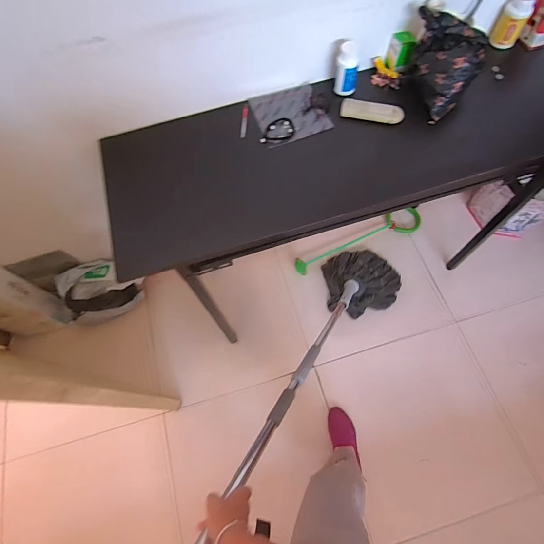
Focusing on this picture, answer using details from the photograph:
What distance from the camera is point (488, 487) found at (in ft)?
4.069

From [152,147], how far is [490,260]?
53.67 inches

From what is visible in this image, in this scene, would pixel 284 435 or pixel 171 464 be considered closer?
pixel 171 464

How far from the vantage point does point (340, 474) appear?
783 mm

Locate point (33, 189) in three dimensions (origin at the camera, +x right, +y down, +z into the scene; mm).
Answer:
(-889, -306, 1250)

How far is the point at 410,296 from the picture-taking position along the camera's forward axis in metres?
1.363

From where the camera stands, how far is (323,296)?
137.4 cm

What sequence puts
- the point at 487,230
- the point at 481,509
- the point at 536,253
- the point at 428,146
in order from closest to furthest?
the point at 428,146
the point at 487,230
the point at 481,509
the point at 536,253

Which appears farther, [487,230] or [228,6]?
[487,230]

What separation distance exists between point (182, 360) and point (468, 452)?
1.180 metres

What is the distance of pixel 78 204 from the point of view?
4.500 feet

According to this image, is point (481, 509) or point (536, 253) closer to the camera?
point (481, 509)

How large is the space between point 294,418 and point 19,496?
1.018 m

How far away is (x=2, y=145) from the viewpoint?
1.142 meters

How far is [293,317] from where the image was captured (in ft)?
4.375

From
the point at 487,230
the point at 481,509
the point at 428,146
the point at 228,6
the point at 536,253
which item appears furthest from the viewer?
the point at 536,253

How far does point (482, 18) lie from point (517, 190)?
45.7cm

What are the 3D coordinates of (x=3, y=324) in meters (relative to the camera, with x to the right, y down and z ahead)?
(-0.935, 0.184, 1.161)

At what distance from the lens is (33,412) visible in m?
1.256

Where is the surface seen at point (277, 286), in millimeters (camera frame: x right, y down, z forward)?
(20, 64, 1382)

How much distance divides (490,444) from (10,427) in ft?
5.821

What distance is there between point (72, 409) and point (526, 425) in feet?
5.632

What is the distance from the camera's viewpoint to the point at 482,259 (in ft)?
4.607
